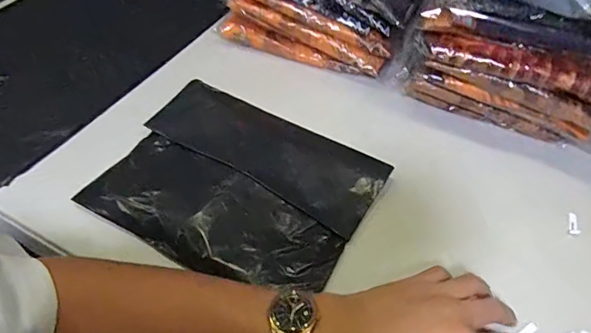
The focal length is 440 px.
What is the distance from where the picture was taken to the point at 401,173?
636 millimetres

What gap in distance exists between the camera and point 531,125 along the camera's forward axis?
54.8cm

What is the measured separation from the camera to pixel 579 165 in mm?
565

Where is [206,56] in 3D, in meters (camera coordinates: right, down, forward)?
(-0.133, -0.162, 0.654)

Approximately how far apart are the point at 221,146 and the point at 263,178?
6.5 centimetres

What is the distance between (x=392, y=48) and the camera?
0.594 meters

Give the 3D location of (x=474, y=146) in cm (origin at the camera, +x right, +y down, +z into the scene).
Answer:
(24.4, -2.7, 60.0)

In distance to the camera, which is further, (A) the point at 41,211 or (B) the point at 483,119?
(B) the point at 483,119

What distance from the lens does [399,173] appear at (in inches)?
25.05

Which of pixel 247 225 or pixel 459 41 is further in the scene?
pixel 459 41

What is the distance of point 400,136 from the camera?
62.7 centimetres

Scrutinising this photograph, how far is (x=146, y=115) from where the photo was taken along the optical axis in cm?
54.1

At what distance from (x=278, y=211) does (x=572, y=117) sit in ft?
1.131

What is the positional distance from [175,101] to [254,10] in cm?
18.4

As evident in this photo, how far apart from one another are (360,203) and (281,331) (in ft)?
0.635

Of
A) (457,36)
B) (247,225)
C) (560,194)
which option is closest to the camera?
(247,225)

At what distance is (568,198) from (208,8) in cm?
64.5

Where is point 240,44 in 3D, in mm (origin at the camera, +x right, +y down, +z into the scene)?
(-83, -183, 661)

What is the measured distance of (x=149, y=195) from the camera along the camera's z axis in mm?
467

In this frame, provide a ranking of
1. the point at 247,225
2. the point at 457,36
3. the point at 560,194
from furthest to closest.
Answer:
the point at 560,194 > the point at 457,36 > the point at 247,225

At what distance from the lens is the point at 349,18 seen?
0.592 meters

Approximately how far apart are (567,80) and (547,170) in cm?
14.5

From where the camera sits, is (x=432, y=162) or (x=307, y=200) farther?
(x=432, y=162)
